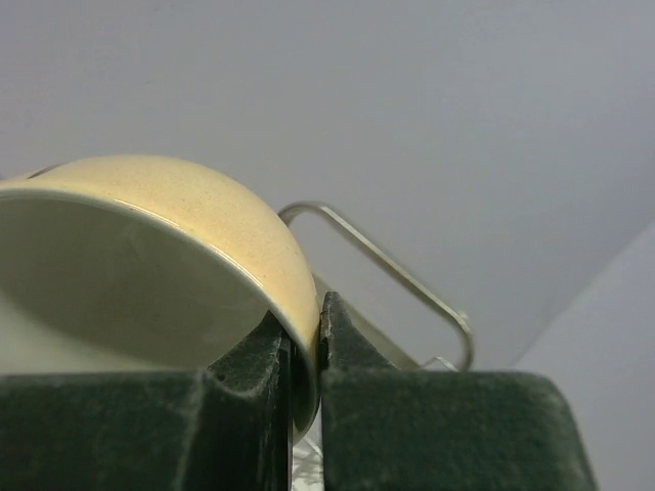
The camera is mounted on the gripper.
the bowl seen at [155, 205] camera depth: 8.9 cm.
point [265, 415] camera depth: 6.6 cm.
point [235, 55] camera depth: 38.8 cm.
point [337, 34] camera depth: 39.1 cm.
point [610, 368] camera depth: 48.7 cm.
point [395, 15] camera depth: 38.9 cm.
